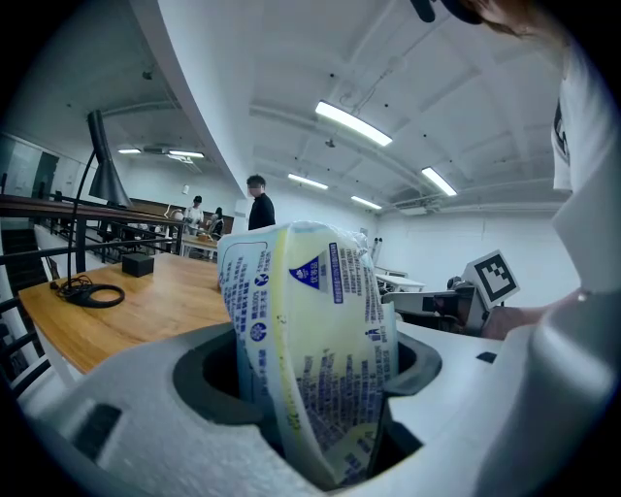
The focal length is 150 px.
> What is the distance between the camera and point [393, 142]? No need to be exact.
263 cm
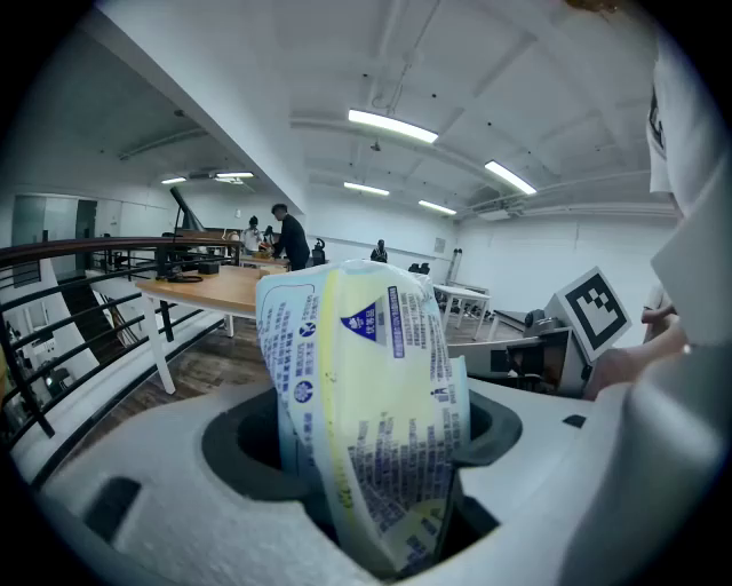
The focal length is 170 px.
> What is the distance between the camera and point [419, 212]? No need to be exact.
598 cm
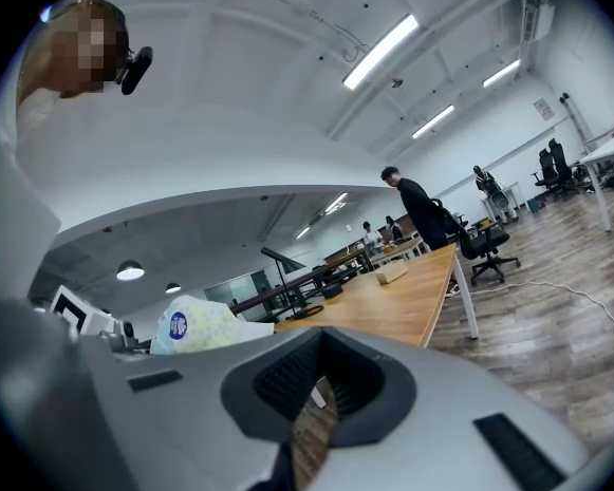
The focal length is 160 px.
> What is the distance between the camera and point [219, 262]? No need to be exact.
602 cm
